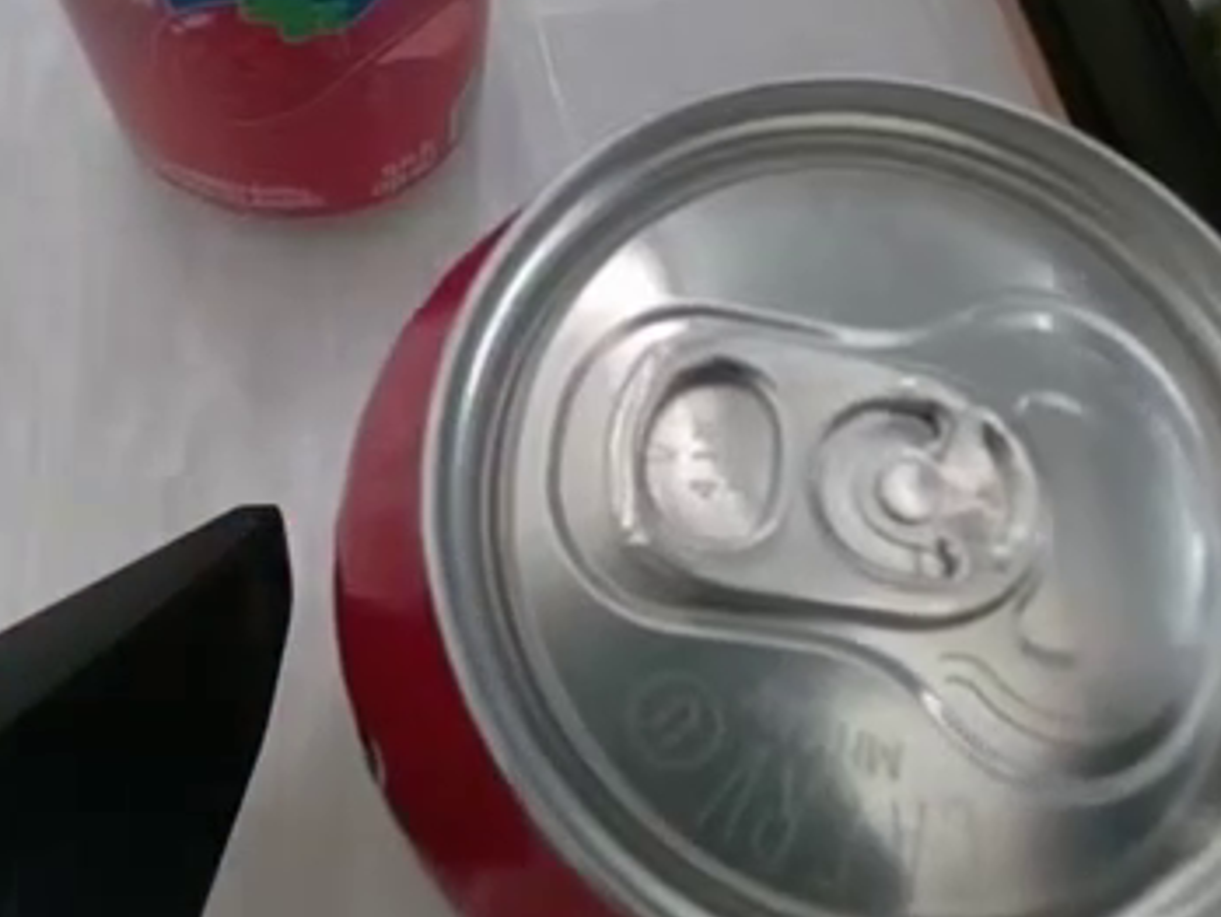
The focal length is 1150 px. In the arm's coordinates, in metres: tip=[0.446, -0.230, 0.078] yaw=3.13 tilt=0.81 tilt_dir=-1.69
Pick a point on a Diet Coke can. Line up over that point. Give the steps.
Diet Coke can: at (862, 558)
Spot straight below the gripper: (679, 571)
Error right in the picture ≈ 0.000 m
Error up in the picture ≈ -0.012 m
Picture right, in the arm's axes = (cos(yaw), sin(yaw)) = (cos(3.13), sin(3.13)) = (-1.000, 0.012)
Picture up, in the arm's axes = (-sin(yaw), cos(yaw)) = (-0.012, -1.000)
Move = error right · picture right + error up · picture up = 0.000 · (-1.000, 0.012) + (-0.012) · (-0.012, -1.000) = (0.000, 0.012) m
Goal = tip + move = (0.446, -0.230) + (0.000, 0.012) = (0.446, -0.218) m
Length of the move = √(0.000² + 0.012²) = 0.012 m
Lined up already (within 0.02 m)? 0.012 < 0.02, so yes
